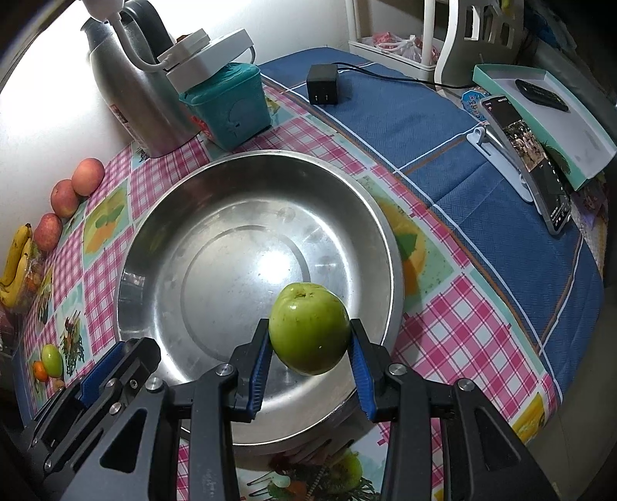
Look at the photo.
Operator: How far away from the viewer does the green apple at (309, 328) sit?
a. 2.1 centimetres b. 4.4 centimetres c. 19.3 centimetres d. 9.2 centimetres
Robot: d. 9.2 centimetres
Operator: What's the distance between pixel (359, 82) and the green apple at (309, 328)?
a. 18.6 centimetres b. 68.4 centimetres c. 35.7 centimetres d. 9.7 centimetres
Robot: c. 35.7 centimetres
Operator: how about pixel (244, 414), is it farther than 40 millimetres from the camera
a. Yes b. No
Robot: a. Yes
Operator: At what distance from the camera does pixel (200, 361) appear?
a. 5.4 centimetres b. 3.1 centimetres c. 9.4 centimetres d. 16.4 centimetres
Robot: d. 16.4 centimetres
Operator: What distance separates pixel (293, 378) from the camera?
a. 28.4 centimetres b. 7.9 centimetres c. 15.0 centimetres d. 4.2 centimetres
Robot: c. 15.0 centimetres
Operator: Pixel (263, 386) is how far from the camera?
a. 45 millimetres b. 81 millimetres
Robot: b. 81 millimetres
